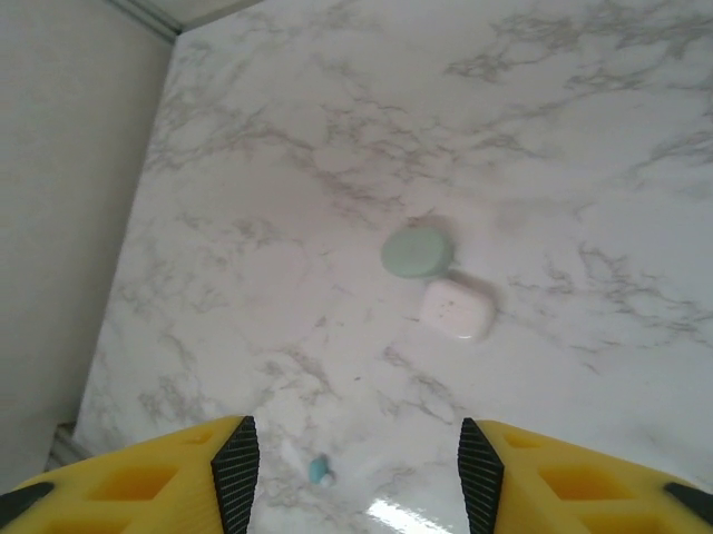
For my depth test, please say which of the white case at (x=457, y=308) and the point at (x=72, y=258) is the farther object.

I'd go with the point at (x=72, y=258).

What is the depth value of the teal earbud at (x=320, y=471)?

About 397 millimeters from the camera.

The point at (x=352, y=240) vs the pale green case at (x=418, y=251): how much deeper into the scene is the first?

Something like 75 millimeters.

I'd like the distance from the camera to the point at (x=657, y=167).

Estimated at 297 millimeters.

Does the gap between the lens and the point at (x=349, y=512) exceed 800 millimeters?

Nope.

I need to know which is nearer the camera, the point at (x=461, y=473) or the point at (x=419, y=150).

The point at (x=461, y=473) is nearer the lens.

